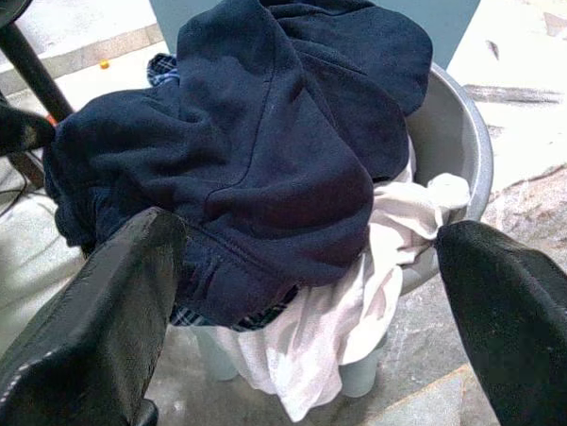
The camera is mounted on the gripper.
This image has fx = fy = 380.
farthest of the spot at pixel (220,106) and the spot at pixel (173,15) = spot at pixel (173,15)
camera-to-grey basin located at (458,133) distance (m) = 0.347
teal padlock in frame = NO
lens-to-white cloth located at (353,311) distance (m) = 0.241
